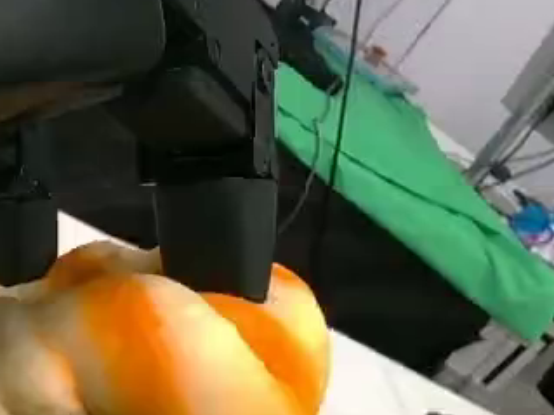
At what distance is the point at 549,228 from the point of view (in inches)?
45.64

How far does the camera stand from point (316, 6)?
1.244 meters

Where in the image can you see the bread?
(134,362)

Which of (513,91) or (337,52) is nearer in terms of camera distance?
(337,52)

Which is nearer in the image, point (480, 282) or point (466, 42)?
point (480, 282)

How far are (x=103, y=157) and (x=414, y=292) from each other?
1.240ft

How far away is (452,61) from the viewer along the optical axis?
2.073 meters

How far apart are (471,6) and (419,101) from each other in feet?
0.951

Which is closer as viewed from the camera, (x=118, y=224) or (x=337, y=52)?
(x=118, y=224)

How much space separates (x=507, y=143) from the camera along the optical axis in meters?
1.382

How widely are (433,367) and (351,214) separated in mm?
227

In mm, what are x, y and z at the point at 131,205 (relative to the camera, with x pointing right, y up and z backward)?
(-146, 2, -673)

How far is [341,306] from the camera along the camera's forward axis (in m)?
0.793

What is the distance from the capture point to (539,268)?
2.733 ft

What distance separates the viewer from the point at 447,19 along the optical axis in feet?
6.668

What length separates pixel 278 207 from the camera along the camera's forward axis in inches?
28.84

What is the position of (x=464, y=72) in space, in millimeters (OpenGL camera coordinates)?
(528, 387, -2082)

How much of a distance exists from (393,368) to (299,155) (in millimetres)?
236
